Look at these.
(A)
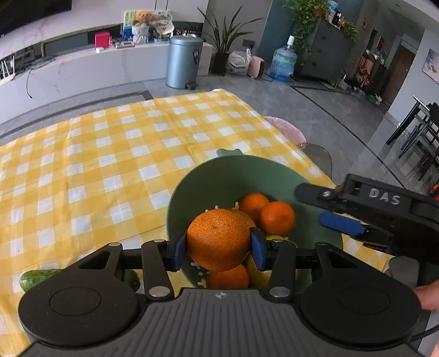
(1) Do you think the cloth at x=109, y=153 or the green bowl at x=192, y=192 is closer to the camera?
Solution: the green bowl
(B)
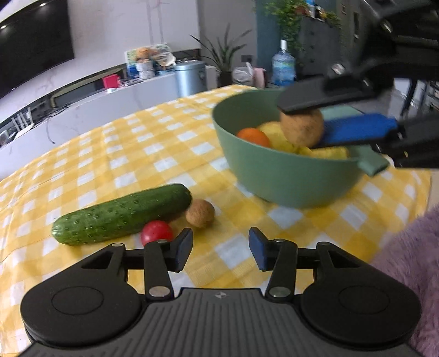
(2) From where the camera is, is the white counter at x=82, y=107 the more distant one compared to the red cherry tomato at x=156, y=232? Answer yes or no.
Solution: yes
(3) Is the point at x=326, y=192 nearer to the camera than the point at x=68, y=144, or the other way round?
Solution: the point at x=326, y=192
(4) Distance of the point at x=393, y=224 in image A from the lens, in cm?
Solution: ~10.0 centimetres
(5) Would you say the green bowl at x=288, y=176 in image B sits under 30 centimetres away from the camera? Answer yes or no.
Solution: yes
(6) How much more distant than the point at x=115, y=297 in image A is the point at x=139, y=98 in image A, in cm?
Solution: ~118.0 centimetres
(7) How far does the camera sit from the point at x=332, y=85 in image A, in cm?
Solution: ~278.6 centimetres
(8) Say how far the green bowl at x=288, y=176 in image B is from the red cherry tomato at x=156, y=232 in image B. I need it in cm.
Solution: ~11.8 centimetres
